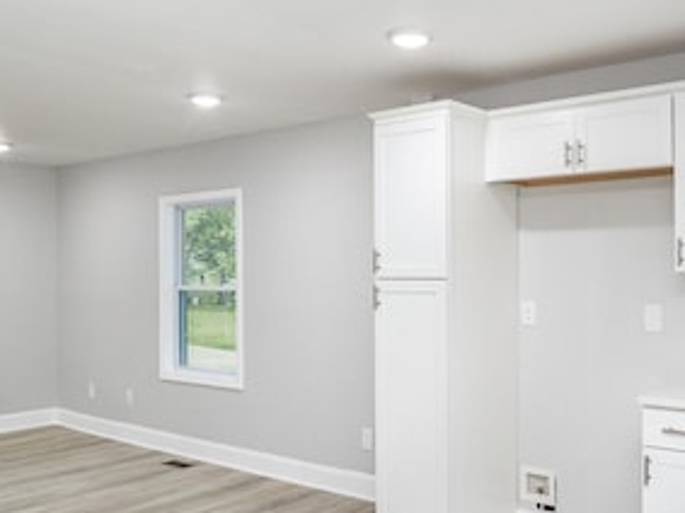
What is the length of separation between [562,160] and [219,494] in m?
3.07

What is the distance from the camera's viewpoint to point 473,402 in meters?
3.70

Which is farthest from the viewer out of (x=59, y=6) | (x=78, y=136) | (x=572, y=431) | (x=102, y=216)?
(x=102, y=216)

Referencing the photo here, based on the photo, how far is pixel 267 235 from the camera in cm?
551

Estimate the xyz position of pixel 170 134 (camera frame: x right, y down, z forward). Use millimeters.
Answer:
(-1169, -853, 5812)

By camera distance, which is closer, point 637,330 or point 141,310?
point 637,330

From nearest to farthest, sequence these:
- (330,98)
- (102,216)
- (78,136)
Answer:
(330,98) → (78,136) → (102,216)

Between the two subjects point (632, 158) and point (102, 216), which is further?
point (102, 216)

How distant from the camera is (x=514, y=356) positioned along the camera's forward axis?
3.94 m

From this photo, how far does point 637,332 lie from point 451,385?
3.02 ft

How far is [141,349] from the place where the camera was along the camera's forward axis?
6612mm

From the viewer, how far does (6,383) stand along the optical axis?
7.26 m

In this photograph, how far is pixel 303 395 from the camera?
5.22m

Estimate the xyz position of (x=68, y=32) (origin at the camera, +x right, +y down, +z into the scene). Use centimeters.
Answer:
(-109, -91, 347)

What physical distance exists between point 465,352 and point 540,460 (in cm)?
75

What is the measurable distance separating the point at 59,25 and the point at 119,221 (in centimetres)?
362

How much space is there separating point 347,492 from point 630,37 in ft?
10.5

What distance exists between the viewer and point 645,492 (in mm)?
2870

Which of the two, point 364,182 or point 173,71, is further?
point 364,182

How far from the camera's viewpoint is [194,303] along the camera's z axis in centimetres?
635

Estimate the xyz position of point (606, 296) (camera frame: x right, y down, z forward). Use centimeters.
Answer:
(129, 19, 360)

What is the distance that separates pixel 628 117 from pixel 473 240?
0.94 meters

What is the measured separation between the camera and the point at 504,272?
3897 millimetres
